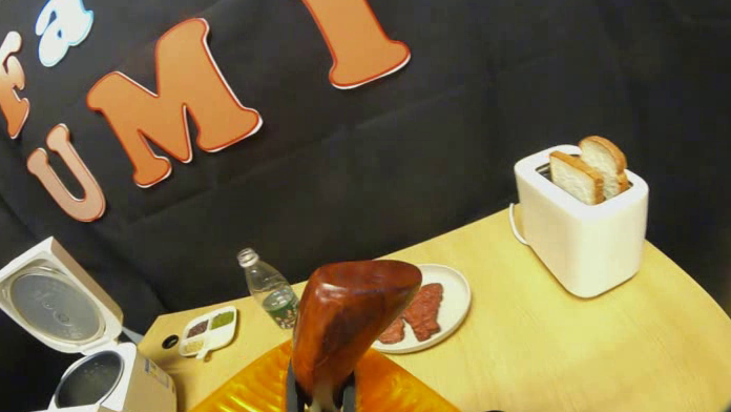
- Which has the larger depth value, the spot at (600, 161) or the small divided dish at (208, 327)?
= small divided dish at (208, 327)
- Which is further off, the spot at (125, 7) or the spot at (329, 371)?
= spot at (125, 7)
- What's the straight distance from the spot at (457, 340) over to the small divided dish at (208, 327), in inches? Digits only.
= 21.4
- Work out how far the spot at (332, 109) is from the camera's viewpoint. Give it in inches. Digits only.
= 23.7
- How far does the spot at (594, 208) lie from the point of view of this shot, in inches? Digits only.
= 11.9
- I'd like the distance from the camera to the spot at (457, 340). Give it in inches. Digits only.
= 16.4
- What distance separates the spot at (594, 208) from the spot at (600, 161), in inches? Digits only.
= 2.7
